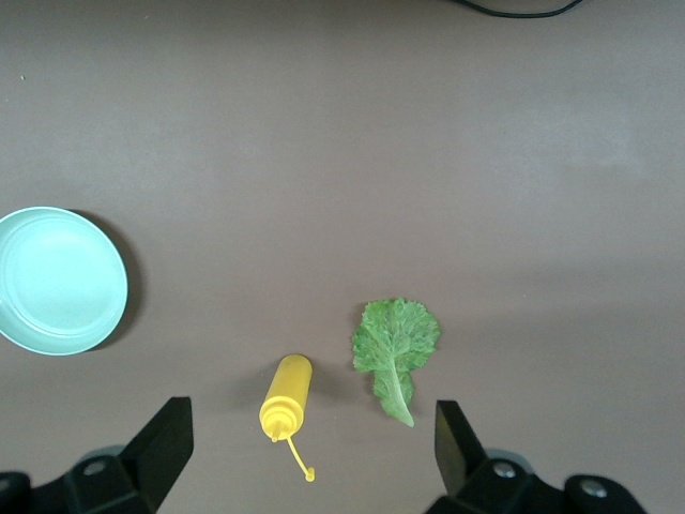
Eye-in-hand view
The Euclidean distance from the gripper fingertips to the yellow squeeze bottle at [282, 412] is 29.0 cm.
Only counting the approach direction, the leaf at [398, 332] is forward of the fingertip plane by 38.1 cm.
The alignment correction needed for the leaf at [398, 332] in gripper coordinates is 8.6 cm right and 8.3 cm down.
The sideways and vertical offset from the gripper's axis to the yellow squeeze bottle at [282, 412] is 5.3 cm left and 13.1 cm down.
